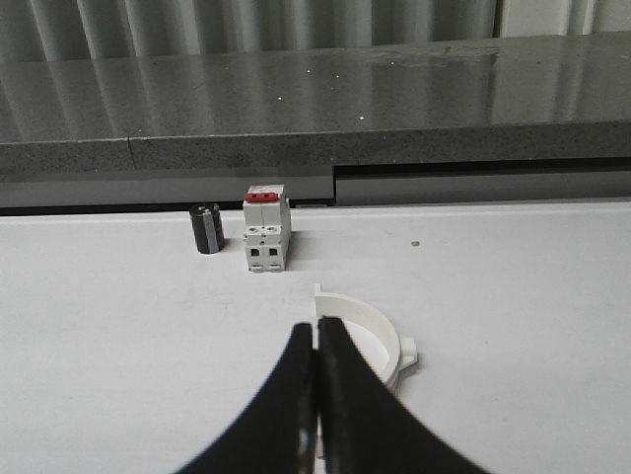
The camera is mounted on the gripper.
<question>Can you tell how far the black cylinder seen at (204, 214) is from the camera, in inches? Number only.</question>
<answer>19.2</answer>
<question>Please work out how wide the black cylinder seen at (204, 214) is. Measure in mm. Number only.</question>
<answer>29</answer>
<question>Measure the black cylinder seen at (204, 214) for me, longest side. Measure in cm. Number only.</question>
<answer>5.1</answer>
